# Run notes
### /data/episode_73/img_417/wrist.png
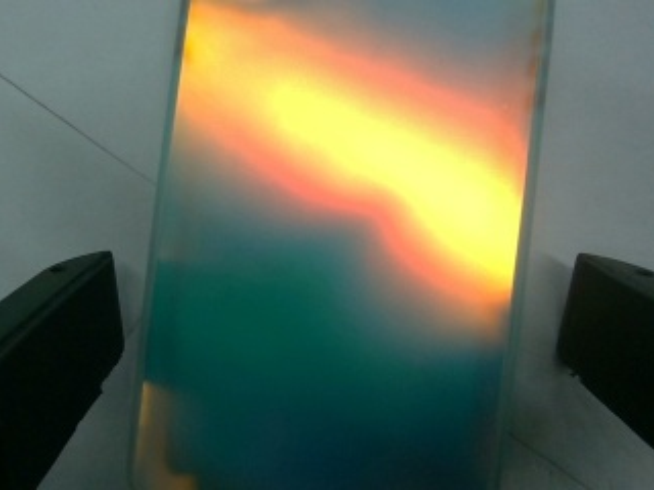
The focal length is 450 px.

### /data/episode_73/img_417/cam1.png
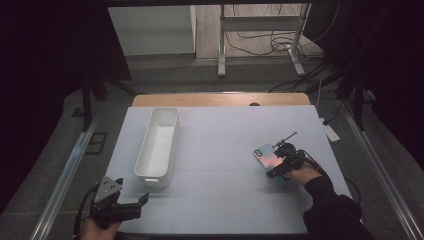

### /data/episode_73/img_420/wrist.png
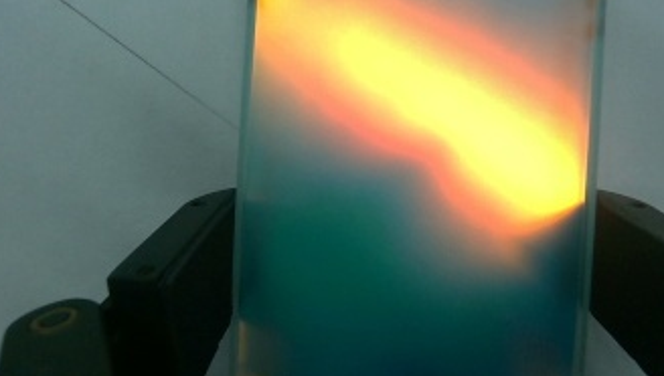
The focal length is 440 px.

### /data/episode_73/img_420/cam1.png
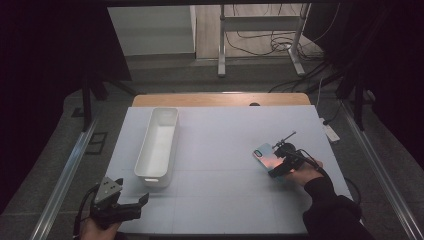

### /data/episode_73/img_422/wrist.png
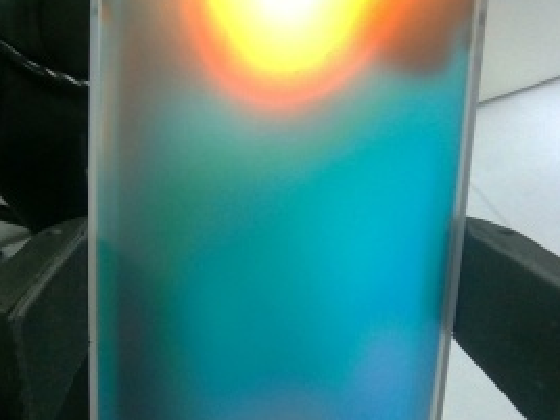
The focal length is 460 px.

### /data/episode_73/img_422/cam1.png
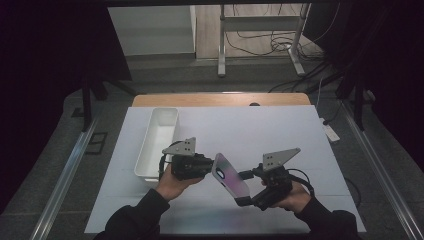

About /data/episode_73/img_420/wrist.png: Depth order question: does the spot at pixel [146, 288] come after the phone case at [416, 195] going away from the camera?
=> nope
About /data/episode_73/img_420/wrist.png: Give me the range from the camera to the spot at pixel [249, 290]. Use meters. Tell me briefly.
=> It's roughly 0.086m from the lens.
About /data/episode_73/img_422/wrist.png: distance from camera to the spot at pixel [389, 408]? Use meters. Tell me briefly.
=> I'd estimate 0.083m.
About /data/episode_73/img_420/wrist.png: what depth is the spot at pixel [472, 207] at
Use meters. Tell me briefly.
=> That's 0.082m.
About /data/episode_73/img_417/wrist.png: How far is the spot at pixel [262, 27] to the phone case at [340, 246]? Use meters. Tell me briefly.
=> approx 0.051m
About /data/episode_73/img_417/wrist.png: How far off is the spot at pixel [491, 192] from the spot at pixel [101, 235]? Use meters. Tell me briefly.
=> Roughly 0.085m.
